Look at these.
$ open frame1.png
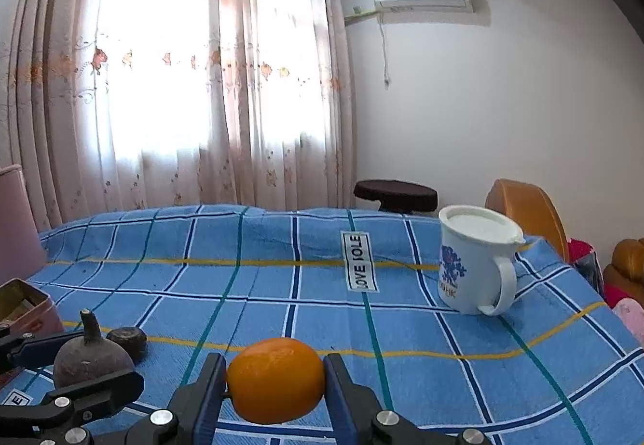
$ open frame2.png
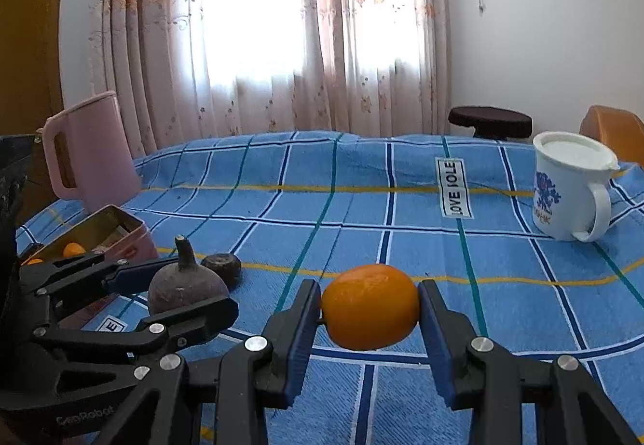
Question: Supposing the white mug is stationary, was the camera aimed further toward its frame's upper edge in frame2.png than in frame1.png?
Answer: No.

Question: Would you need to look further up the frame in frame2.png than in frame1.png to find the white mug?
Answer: Yes.

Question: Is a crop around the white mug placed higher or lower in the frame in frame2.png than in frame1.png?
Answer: Higher.

